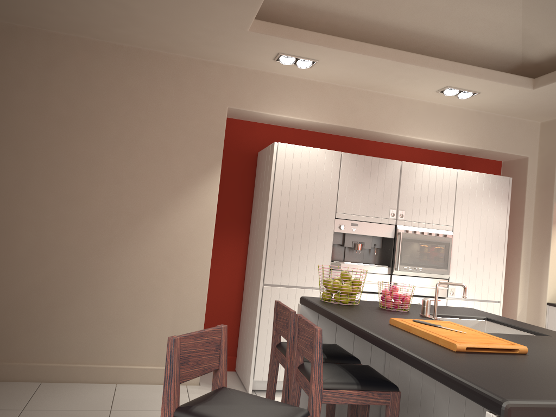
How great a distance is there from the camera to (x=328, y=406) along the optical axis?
124 inches

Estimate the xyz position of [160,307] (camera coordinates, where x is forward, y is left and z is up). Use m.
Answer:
(4.36, 1.06, -0.92)

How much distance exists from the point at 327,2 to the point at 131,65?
182 cm

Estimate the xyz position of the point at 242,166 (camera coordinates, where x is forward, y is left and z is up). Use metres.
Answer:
(5.03, 0.37, 0.40)

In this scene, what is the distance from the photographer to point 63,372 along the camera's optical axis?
411 centimetres

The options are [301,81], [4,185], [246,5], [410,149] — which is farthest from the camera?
[410,149]

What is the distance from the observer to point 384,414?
3.42 meters

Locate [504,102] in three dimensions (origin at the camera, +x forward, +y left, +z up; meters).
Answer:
(4.91, -2.30, 1.05)

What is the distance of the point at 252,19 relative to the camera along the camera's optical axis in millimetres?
3563

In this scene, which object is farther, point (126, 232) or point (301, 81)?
point (301, 81)

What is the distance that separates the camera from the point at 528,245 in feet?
17.6

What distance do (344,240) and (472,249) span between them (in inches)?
52.3

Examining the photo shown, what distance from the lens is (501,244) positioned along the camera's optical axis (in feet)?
16.2

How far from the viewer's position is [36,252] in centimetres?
411

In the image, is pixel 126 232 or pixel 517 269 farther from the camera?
pixel 517 269

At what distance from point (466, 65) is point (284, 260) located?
2.37m

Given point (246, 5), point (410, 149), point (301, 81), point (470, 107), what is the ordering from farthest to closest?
point (410, 149)
point (470, 107)
point (301, 81)
point (246, 5)

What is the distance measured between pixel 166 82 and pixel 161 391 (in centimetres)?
274

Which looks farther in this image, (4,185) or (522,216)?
(522,216)

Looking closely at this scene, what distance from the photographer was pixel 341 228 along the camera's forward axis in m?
4.48

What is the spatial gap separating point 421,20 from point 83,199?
10.7 ft

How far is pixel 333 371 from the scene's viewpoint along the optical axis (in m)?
2.48

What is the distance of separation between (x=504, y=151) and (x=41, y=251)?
480 cm
